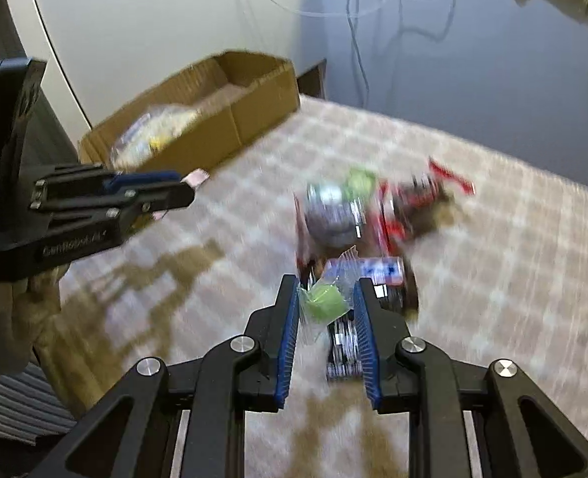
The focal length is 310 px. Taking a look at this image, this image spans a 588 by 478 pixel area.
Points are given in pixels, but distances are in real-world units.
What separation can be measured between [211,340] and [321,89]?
825 mm

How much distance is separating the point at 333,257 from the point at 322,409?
103 mm

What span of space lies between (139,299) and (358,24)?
742 mm

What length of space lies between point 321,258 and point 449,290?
0.308 ft

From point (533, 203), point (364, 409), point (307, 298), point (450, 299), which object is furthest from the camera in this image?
point (533, 203)

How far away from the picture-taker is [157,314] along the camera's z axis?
22.2cm

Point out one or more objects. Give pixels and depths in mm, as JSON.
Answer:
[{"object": "small green candy", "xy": [323, 299], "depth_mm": 123}]

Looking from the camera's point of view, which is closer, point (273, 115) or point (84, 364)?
point (84, 364)

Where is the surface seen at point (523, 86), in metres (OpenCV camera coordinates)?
(0.487, -0.316, 0.461)

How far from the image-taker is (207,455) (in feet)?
0.156

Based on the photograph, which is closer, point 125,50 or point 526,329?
point 526,329

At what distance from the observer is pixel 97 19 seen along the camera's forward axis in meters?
0.284

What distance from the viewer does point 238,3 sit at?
455 millimetres

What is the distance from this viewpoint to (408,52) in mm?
590

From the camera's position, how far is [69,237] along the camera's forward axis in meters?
0.119

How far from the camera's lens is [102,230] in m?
0.134

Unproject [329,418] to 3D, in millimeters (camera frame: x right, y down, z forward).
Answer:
(19, 108, 161)

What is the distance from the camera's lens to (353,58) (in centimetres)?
69.8
